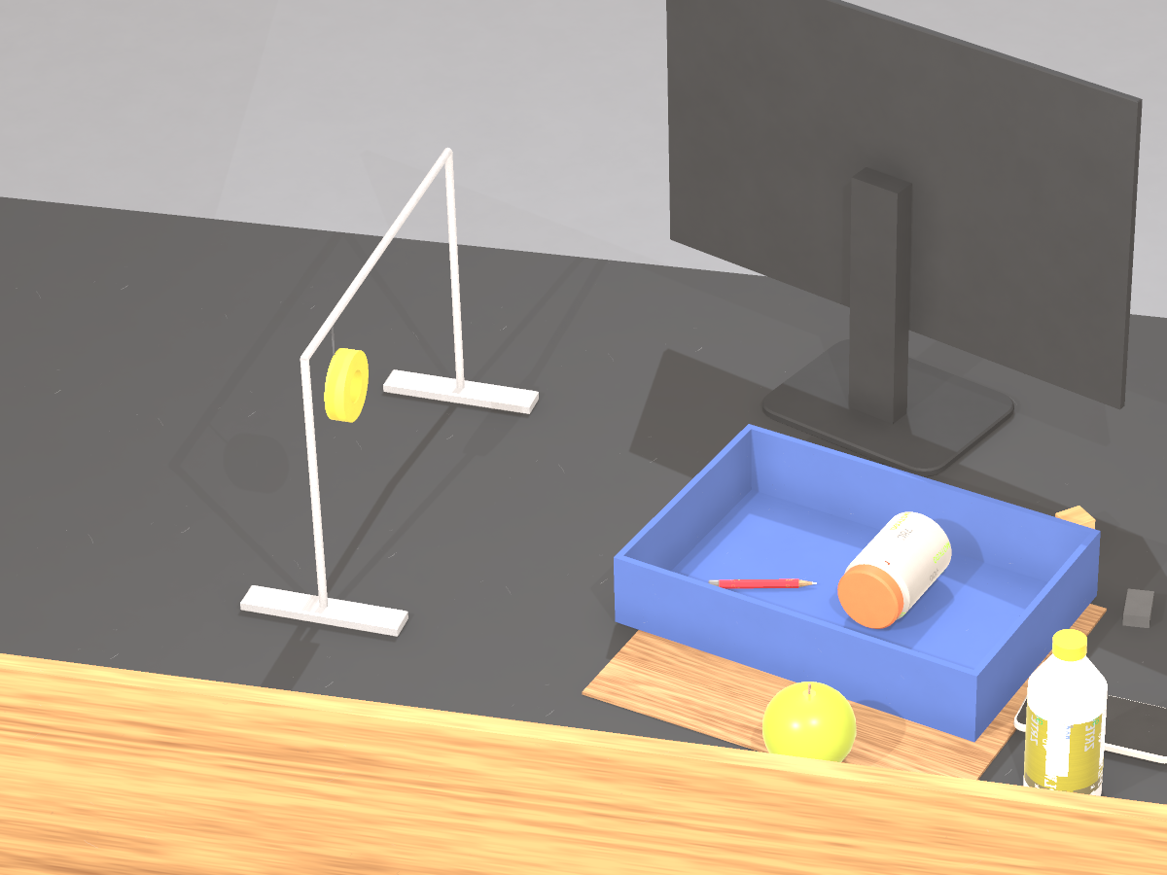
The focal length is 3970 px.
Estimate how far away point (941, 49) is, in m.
3.798
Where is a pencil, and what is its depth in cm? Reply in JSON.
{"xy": [760, 583], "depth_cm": 380.5}
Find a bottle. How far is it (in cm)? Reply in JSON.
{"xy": [1066, 719], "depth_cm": 346.7}
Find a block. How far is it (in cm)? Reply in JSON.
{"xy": [1138, 608], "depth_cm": 375.5}
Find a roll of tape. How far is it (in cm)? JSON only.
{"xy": [346, 385], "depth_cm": 370.5}
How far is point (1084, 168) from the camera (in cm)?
375.3
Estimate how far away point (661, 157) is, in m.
6.333
